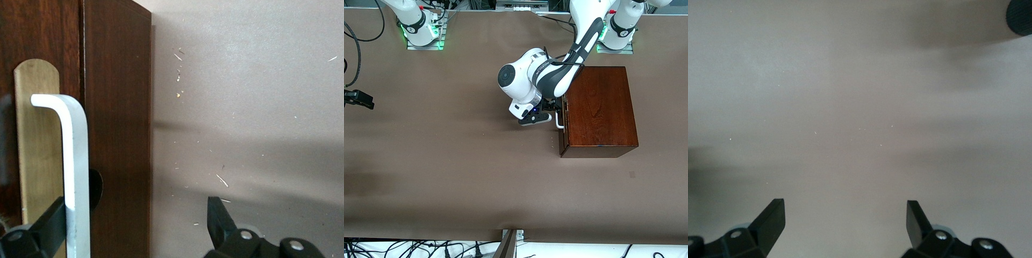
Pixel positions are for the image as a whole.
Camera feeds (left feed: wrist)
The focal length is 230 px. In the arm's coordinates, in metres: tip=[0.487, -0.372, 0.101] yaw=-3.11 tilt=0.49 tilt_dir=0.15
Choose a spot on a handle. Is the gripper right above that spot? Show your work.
Handle: at (75, 163)
Where the gripper would land: (191, 159)
Error right in the image ≈ -0.015 m
Error up in the image ≈ 0.042 m
Image right, in the arm's axes = (cos(yaw), sin(yaw)) = (cos(-3.11), sin(-3.11)) = (-1.000, -0.032)
Image up, in the arm's axes = (-sin(yaw), cos(yaw)) = (0.032, -1.000)
Move = error right × image right + error up × image up = -0.015 × (-1.000, -0.032) + 0.042 × (0.032, -1.000) = (0.016, -0.042) m
New position = tip + move = (0.487, -0.372) + (0.016, -0.042) = (0.503, -0.414) m
Length of the move = √(0.016² + (-0.042)²) = 0.045 m
Lined up (within 0.02 m)? 0.045 ≥ 0.02, so no
